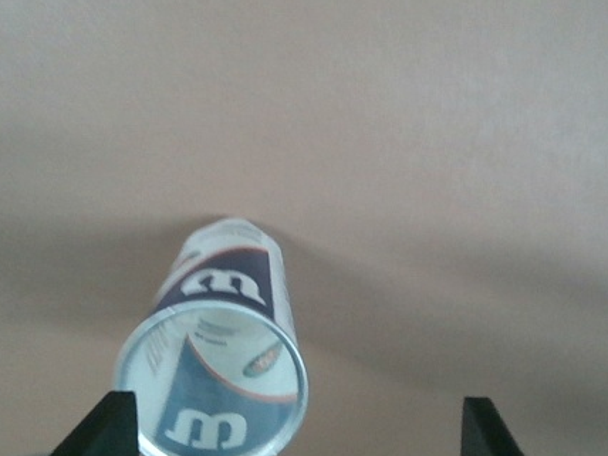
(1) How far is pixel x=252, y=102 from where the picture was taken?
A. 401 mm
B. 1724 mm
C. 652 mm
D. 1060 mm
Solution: A
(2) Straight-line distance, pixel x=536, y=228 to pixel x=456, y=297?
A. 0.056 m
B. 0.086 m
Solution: B
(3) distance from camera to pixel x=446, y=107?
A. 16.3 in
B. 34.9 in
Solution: A
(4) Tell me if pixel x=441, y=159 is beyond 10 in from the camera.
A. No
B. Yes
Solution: B
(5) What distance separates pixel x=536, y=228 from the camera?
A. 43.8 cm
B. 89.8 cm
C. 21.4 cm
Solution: A
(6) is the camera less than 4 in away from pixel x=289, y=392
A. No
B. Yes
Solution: A
